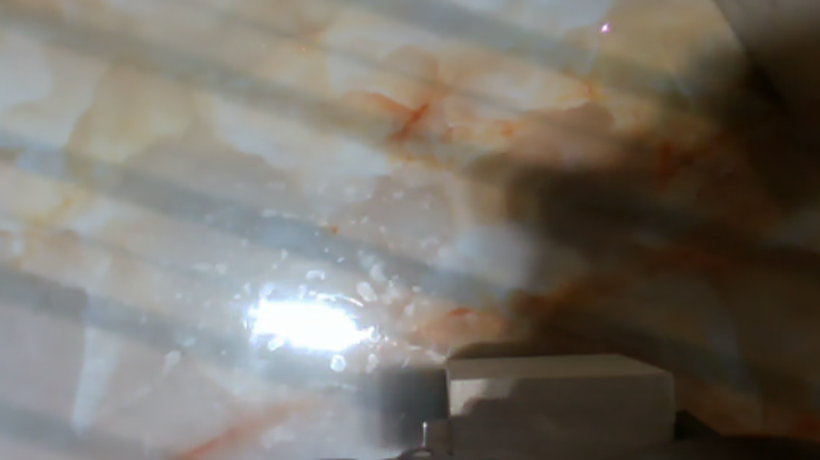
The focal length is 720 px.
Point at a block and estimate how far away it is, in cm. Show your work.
Pixel: (554, 414)
Edges: (450, 424), (674, 417)
Size in pixels = √((674 − 450)² + (424 − 417)²) = 224 px
Actual size ≈ 5.5 cm
Depth = focal length × actual size / size in pixels = 720 × 5.5 / 224 = 17.7 cm
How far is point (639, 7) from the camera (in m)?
0.260
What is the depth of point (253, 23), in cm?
25.4
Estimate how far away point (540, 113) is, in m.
0.258
